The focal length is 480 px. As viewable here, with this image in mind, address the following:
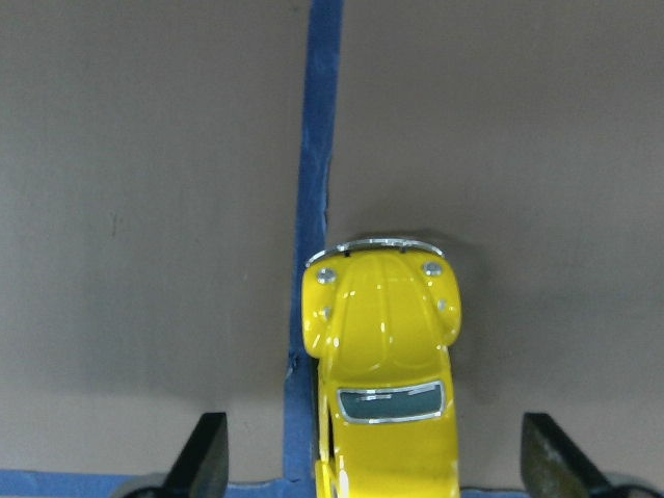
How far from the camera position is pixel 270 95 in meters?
0.15

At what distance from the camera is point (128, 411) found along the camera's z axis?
6.54 inches

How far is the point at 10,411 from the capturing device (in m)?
0.16

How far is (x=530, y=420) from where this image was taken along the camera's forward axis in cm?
13.9

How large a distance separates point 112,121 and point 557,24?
14.2 centimetres

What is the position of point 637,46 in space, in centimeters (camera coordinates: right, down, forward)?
(9.8, -6.5, 15.2)

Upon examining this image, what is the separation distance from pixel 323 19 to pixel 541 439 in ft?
0.45

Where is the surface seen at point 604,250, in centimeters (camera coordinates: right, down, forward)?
(9.4, 0.0, 16.4)

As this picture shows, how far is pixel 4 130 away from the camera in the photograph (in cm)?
14.7

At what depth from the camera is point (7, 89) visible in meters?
0.14

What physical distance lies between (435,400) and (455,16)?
115mm

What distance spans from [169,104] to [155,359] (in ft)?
0.28

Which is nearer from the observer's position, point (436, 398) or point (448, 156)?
point (436, 398)

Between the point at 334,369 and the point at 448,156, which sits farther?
the point at 448,156

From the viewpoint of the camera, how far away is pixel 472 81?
0.15 meters

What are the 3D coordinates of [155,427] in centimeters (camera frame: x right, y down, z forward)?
(-6.1, 6.2, 16.8)

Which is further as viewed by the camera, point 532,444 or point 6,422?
point 6,422

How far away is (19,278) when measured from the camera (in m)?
0.16

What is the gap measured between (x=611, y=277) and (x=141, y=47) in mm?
171

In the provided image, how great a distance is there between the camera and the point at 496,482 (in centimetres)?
17.9

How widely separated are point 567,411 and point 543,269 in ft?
0.18
